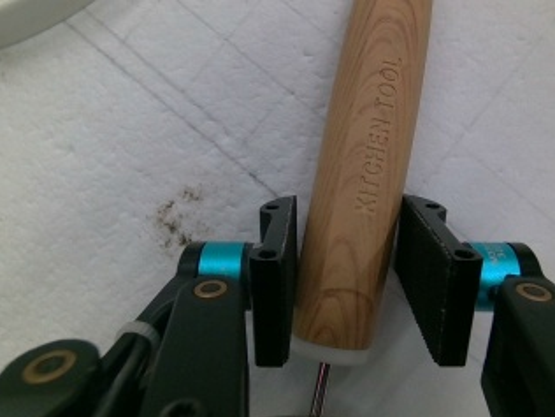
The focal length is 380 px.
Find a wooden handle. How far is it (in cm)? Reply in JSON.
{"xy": [373, 109], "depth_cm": 8.3}
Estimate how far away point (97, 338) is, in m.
0.112
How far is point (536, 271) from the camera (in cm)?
7.5
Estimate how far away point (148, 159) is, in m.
0.113
